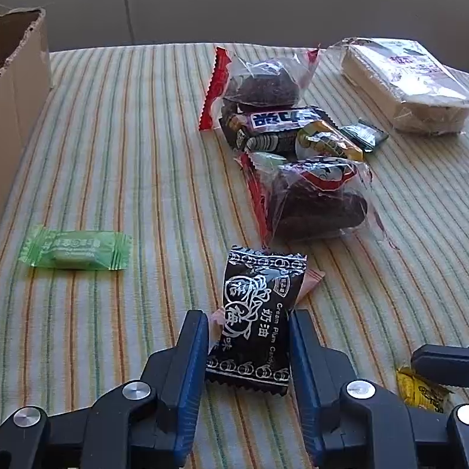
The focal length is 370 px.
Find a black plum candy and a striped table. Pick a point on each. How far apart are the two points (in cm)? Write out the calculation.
Black plum candy: pixel (255, 319), depth ≈ 12.0 cm
Striped table: pixel (464, 248), depth ≈ 18.6 cm
Gap in the image plane ≈ 12.4 cm
Depth gap = 18.6 - 12.0 = 6.6 cm
Distance = √(gap in the image plane² + depth gap²) = √(12.4² + 6.6²) = 14.0 cm
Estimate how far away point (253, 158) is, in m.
0.182
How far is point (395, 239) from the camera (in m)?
0.183
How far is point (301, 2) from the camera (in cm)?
61.0
